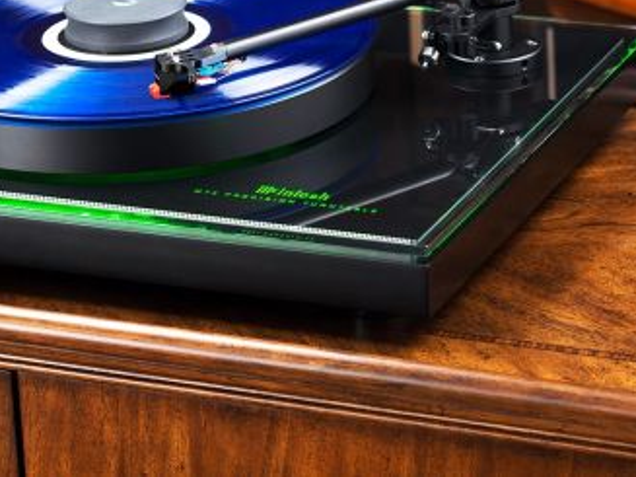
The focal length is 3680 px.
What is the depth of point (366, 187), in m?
2.099
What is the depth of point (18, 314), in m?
2.090
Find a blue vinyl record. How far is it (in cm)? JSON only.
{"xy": [100, 88], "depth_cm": 217.6}
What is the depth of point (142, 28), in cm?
222.2
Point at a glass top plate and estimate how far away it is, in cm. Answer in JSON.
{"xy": [253, 197], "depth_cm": 209.7}
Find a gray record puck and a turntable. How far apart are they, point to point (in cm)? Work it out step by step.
Gray record puck: at (125, 18), depth ≈ 222.7 cm
Turntable: at (207, 127), depth ≈ 213.0 cm
Difference across the image ≈ 8.0 cm
Depth difference = 222.7 - 213.0 = 9.7 cm
Straight-line distance = √(difference across the image² + depth difference²) = √(8.0² + 9.7²) = 12.6 cm
